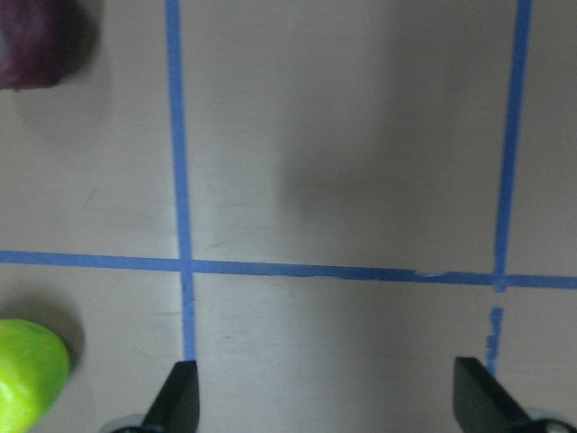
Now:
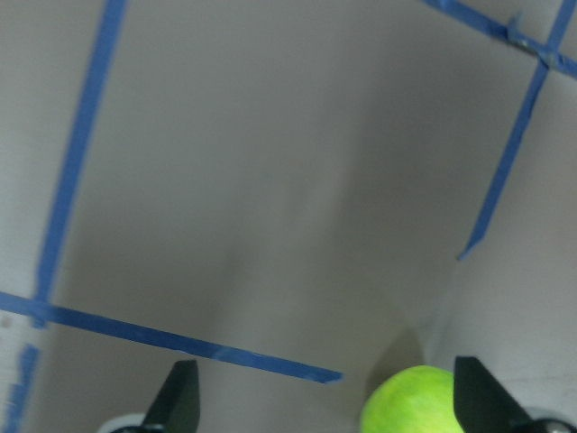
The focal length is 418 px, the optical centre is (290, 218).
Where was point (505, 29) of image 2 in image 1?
out of view
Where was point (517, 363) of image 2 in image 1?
out of view
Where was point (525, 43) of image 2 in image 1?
out of view
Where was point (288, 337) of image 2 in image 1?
out of view
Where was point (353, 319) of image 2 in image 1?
out of view
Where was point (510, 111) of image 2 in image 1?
out of view
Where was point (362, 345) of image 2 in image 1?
out of view
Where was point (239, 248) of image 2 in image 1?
[563, 221]
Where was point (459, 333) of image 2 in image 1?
out of view
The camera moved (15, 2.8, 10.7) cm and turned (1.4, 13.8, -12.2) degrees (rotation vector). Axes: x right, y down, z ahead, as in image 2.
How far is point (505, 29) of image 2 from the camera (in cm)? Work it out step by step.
In image 1: out of view, so can't triangulate
Estimated depth ≈ 25.5 cm
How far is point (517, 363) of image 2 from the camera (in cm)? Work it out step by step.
In image 1: out of view, so can't triangulate
Estimated depth ≈ 30.1 cm
